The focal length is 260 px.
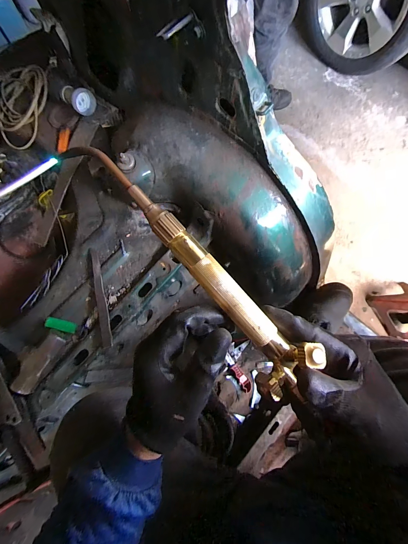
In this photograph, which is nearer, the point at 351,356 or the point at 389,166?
the point at 351,356

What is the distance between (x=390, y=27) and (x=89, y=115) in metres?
1.65

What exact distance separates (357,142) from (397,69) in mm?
568

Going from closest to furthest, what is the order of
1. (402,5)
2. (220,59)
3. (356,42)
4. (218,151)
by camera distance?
(220,59) < (218,151) < (402,5) < (356,42)

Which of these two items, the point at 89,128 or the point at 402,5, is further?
the point at 402,5

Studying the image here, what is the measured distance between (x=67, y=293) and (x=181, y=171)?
392 mm

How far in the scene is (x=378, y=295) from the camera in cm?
125.7

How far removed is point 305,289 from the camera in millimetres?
756

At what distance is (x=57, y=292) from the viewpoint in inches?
24.69

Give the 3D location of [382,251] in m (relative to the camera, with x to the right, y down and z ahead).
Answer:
(0.950, -0.106, 1.389)

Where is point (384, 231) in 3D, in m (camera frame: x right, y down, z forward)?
(0.973, -0.219, 1.414)

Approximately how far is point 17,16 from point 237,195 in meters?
0.84

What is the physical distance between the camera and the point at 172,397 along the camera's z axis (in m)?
0.24

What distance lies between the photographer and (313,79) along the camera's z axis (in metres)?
1.68

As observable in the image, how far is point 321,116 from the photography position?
1.58m

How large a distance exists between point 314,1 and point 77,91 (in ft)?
5.64

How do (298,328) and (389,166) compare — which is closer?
(298,328)

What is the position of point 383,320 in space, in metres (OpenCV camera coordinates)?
(0.843, 0.229, 1.228)

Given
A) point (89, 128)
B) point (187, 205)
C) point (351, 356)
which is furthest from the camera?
point (89, 128)

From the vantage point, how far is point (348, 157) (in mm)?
1501

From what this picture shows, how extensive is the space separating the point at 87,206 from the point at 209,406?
589 millimetres

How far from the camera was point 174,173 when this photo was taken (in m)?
0.53

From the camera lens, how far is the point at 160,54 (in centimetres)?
46.8
